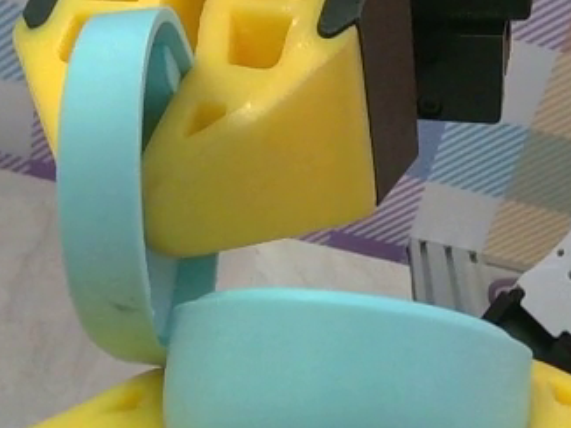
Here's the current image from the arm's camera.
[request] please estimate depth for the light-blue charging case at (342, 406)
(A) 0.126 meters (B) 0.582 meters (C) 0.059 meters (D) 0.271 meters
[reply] C
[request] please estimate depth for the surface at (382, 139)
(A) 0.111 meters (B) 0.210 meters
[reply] A
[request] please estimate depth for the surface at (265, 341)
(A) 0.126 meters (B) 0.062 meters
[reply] B
